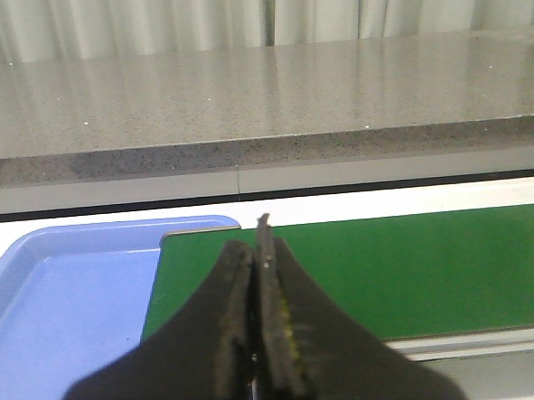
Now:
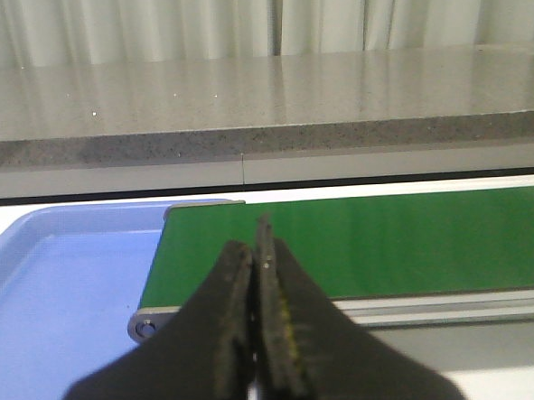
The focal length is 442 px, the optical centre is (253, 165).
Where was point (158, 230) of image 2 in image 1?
[156, 253]
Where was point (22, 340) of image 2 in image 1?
[25, 377]
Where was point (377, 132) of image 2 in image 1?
[372, 140]
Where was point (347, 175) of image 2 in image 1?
[342, 182]
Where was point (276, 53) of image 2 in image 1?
[269, 43]
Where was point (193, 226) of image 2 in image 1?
[190, 256]
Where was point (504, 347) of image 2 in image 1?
[496, 379]
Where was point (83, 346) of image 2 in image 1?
hidden
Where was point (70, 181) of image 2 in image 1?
[65, 196]
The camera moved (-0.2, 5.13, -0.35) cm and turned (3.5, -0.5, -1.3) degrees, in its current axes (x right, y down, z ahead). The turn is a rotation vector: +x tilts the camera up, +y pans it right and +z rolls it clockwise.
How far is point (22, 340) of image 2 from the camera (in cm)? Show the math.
In image 1: (25, 377)
Lens distortion: small
Without the rotation = (25, 377) rotated by (-3.5, 0.5, 1.3) degrees = (18, 405)
Shift in y = 405 - 340 = 65 px
Pixels from centre = 405 - 165 = 240 px
Depth = (focal length * move down - pixels from centre * move ahead) / shift = (442 * 5.13 - 240 * (-0.35)) / 65 = (2267.46 - (-84)) / 65 = 2351.46 / 65 = 36.2 cm
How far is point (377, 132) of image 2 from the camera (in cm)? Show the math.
In image 1: (372, 140)
Lens distortion: small
Without the rotation = (372, 140) rotated by (-3.5, 0.5, 1.3) degrees = (376, 170)
Shift in y = 170 - 132 = 38 px
Pixels from centre = 170 - 165 = 5 px
Depth = (focal length * move down - pixels from centre * move ahead) / shift = (442 * 5.13 - 5 * (-0.35)) / 38 = (2267.46 - (-1.75)) / 38 = 2269.21 / 38 = 59.7 cm
